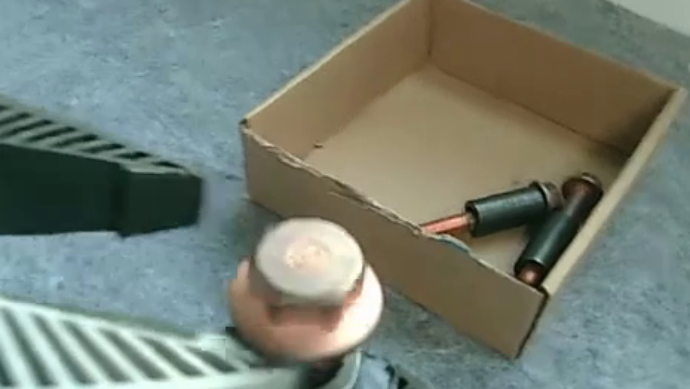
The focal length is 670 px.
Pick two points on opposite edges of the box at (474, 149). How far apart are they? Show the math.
Physical span ≈ 15.2 cm
Endpoints: (327, 56), (599, 228)
Span in the image = sqrt((599 - 327)^2 + (228 - 56)^2) = 322 px
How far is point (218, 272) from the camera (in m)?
0.311
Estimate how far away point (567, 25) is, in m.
0.459
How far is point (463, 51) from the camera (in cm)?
37.8
